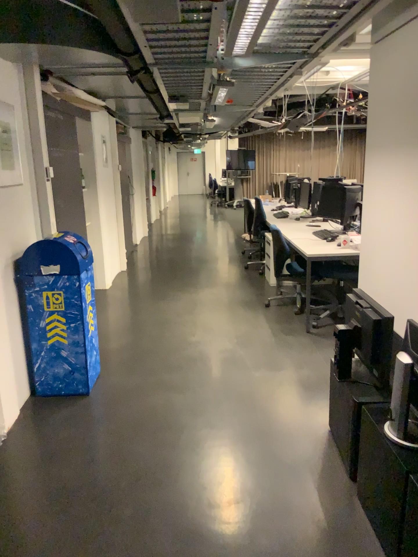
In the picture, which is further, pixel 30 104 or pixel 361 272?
pixel 30 104

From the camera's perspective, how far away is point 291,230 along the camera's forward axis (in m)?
4.78

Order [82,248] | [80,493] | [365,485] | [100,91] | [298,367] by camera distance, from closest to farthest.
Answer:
[365,485]
[80,493]
[82,248]
[298,367]
[100,91]

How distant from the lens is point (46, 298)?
9.90 feet

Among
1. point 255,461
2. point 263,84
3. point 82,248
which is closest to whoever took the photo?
point 255,461

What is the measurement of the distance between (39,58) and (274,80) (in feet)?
5.78

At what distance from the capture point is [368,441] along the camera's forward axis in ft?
6.59

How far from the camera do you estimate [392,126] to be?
7.04 ft

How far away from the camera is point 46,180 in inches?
128

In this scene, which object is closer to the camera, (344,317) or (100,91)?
(344,317)

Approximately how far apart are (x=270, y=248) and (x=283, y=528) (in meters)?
3.25

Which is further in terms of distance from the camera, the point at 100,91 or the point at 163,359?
the point at 100,91

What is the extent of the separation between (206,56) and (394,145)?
119 centimetres

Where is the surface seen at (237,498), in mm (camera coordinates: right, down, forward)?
(136, 1053, 2166)

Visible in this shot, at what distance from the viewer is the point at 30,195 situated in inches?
122

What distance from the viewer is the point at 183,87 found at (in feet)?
11.8

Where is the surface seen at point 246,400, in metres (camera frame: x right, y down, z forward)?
(0.25, 0.84, 3.05)

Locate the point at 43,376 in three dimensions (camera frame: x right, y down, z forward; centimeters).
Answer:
(-111, 70, 314)

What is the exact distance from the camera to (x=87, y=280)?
322 centimetres

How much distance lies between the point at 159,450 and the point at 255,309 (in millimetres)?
2549

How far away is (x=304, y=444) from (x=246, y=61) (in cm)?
227

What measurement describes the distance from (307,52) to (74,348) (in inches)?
92.7

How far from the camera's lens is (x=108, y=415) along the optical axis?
2904 millimetres
